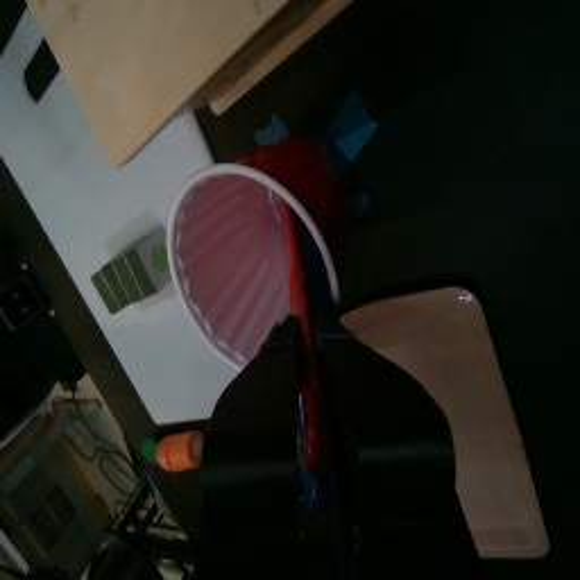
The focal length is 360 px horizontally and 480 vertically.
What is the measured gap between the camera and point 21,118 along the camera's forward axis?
1.239 ft

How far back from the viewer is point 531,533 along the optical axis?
32.5 centimetres

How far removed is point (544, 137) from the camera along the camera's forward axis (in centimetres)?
20.5

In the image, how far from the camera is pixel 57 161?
15.05 inches

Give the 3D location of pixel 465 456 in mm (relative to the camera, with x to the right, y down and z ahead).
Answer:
(158, 113, 320)

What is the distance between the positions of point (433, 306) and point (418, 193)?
0.069m

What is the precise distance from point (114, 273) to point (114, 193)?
2.45 inches

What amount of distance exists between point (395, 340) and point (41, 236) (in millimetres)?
446

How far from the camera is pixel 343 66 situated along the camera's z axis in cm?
23.3

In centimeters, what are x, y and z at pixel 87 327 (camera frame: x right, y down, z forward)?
(-29.0, 3.9, 49.7)

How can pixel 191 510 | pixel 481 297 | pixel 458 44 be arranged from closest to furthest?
1. pixel 458 44
2. pixel 481 297
3. pixel 191 510

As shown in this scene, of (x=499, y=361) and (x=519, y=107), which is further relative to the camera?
(x=499, y=361)

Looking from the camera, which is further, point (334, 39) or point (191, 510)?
point (191, 510)

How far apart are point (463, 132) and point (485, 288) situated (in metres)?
0.087

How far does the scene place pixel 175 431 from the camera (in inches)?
19.92

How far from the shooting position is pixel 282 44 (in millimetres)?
232

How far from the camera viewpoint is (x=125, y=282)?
36.1cm
